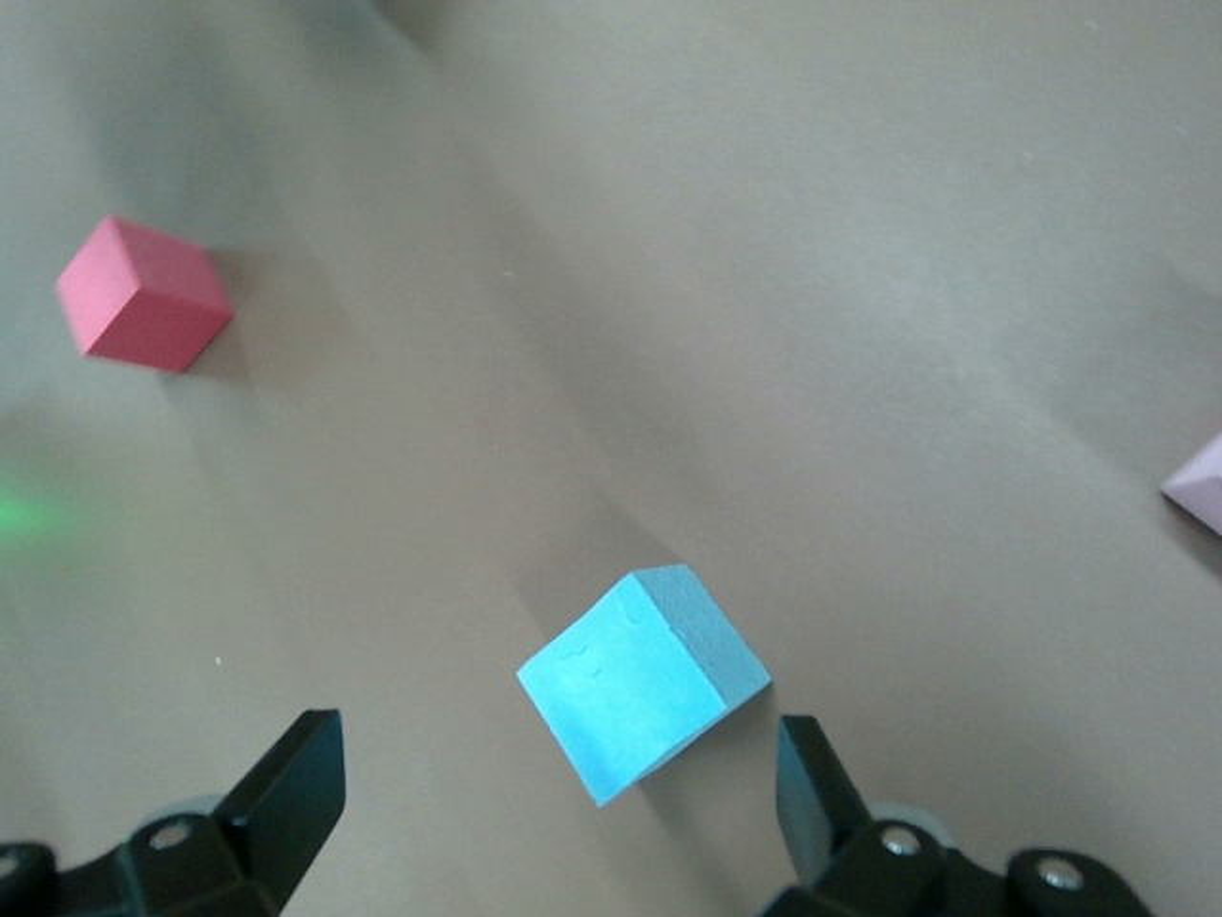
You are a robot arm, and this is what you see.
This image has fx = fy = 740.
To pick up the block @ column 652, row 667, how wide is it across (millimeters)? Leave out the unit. 56
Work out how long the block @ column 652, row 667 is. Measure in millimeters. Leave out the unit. 81
